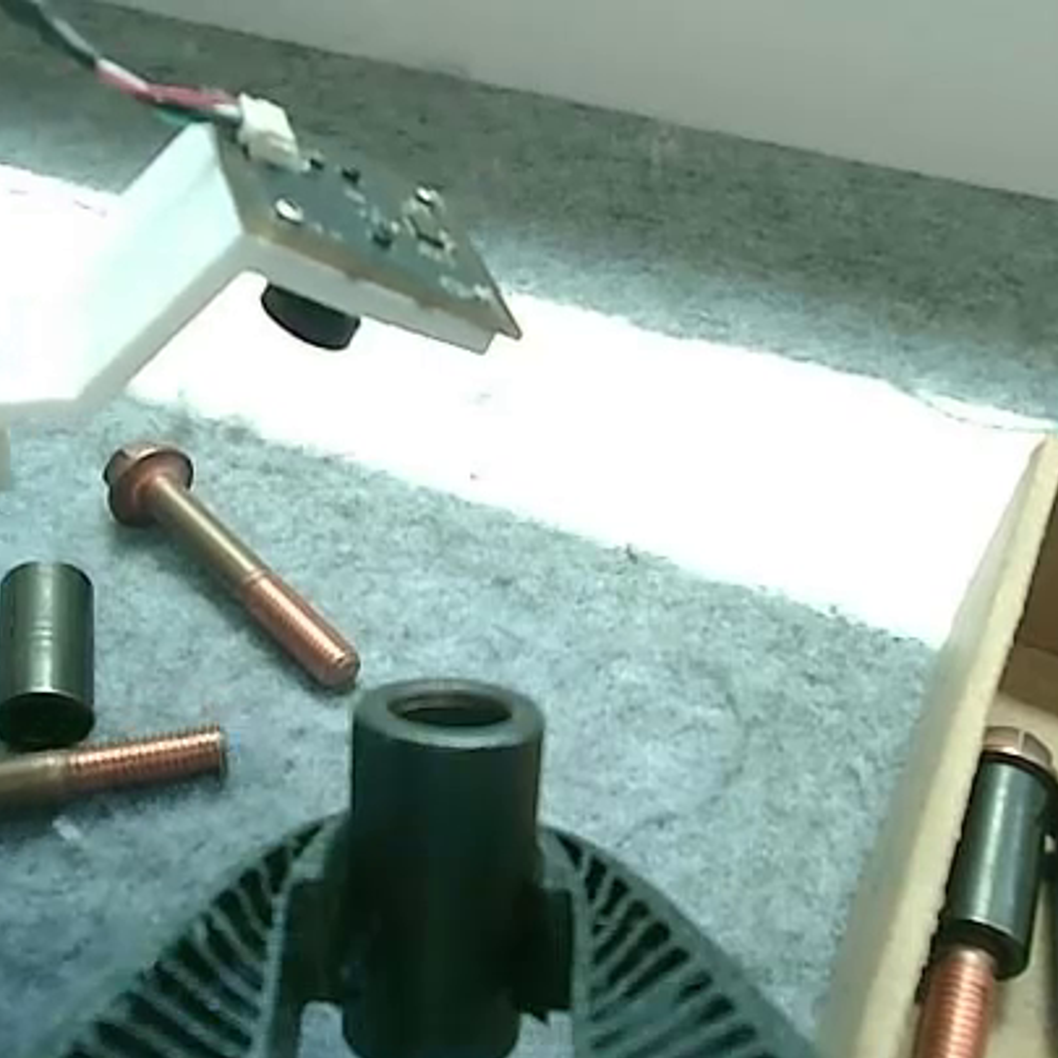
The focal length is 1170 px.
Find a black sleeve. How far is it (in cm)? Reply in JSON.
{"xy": [442, 787], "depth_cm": 11.2}
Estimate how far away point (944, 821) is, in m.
0.161
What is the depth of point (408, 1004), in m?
0.117
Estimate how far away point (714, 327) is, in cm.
33.3
